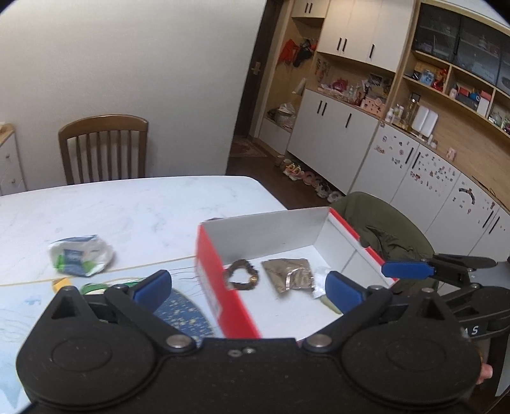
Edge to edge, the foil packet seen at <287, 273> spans 75 mm.
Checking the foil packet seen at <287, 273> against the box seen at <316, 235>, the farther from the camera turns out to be the box.
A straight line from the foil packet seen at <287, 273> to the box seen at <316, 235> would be 155 mm long.
